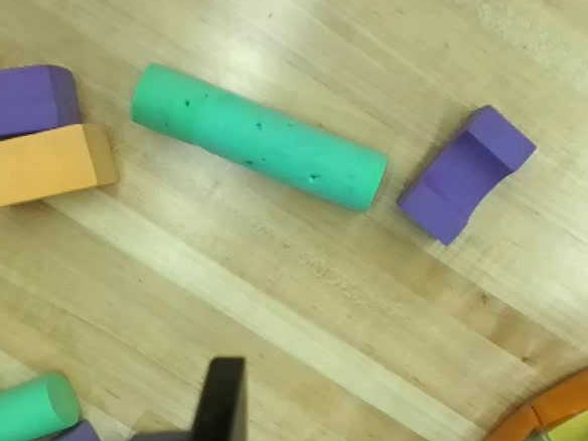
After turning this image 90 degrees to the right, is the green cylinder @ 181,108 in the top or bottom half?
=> top
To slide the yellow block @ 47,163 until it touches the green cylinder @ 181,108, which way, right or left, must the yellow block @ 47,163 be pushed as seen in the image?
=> right
